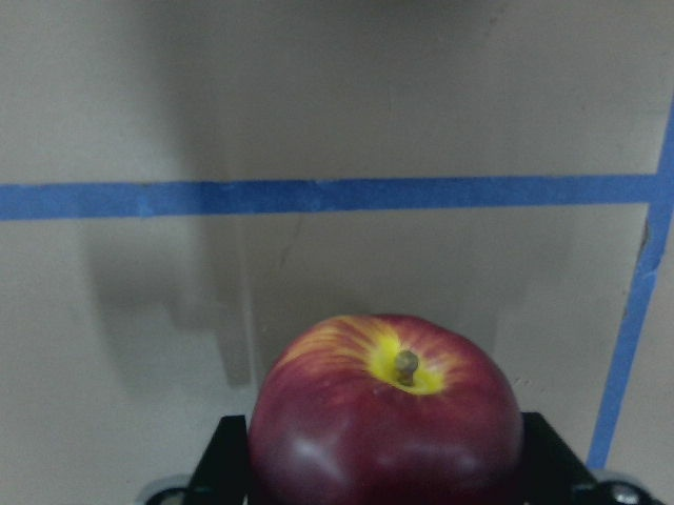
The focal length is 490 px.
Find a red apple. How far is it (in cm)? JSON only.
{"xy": [382, 409], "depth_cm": 11.0}
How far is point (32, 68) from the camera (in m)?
0.118
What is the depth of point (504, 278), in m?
0.165
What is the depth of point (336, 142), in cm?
13.9
